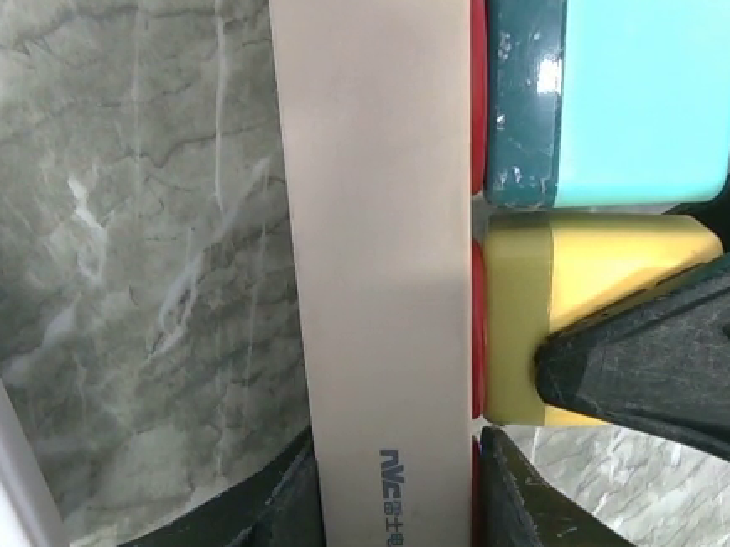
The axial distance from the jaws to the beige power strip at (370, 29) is 1.4 cm.
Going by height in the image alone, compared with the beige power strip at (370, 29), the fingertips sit lower.
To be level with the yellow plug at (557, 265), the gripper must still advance 0.9 cm.
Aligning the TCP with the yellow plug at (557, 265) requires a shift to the right.
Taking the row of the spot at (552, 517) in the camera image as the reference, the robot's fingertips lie above it.
